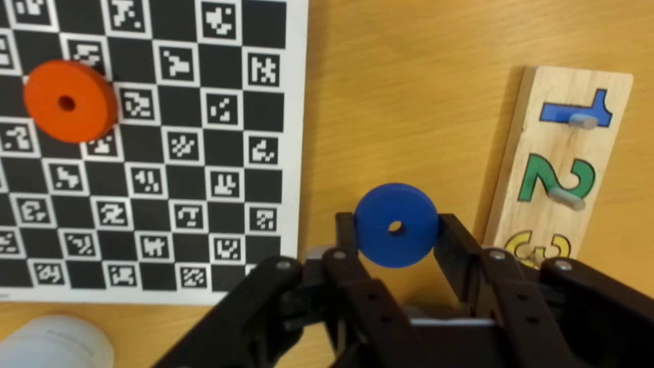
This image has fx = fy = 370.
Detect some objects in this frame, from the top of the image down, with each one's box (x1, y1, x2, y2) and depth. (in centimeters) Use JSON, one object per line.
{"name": "black and white checkerboard", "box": [0, 0, 308, 304], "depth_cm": 19.8}
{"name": "orange disc with hole", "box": [24, 60, 118, 143], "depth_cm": 17.3}
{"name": "wooden number peg board", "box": [484, 66, 633, 265], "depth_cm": 19.8}
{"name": "white cylindrical object", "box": [569, 113, 599, 130], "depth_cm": 18.8}
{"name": "white cylindrical object", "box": [547, 188, 586, 211], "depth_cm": 20.3}
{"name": "white cylindrical object", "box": [0, 315, 114, 368], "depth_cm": 21.4}

